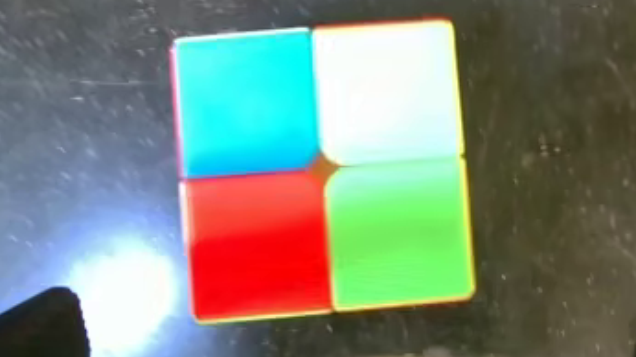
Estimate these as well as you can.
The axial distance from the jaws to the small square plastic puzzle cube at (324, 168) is 1.6 centimeters.
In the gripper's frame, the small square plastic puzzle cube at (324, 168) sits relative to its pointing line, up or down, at 1.6 centimeters up.
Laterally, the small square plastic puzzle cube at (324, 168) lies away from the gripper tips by 0.7 centimeters to the left.
